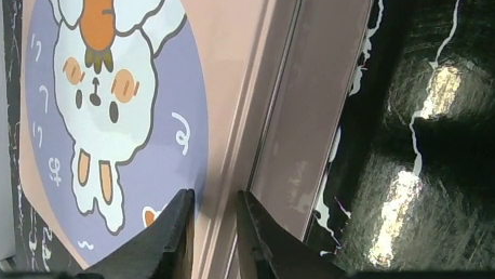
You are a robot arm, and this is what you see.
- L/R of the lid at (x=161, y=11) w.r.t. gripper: Left
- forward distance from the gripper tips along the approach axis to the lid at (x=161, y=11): 5 centimeters
